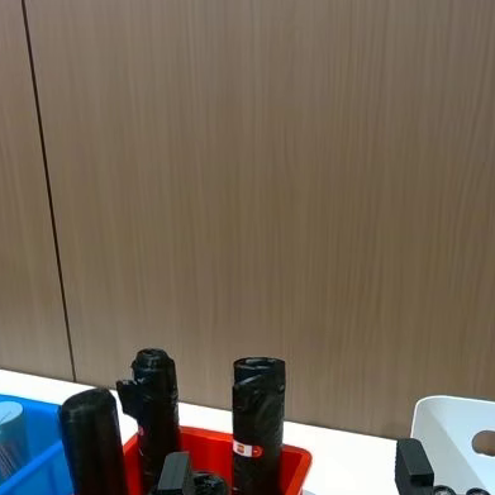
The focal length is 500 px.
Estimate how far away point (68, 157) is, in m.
0.636
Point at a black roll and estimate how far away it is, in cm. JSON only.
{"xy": [89, 420], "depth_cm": 35.3}
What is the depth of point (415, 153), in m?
0.514
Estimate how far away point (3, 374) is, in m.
0.768
